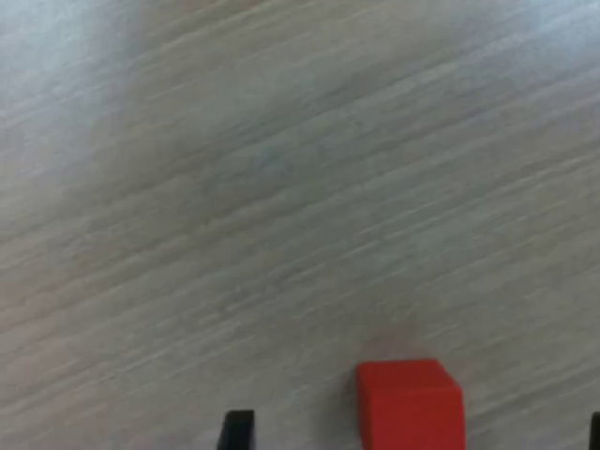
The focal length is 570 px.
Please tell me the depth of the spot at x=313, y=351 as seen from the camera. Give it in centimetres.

about 18.0 centimetres

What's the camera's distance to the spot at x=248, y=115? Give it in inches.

about 6.9 inches

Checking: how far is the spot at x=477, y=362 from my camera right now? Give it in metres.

about 0.181 metres

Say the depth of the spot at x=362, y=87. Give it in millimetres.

about 175 millimetres

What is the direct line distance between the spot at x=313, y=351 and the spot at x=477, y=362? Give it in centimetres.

about 5.2 centimetres

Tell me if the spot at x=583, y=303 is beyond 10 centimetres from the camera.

yes

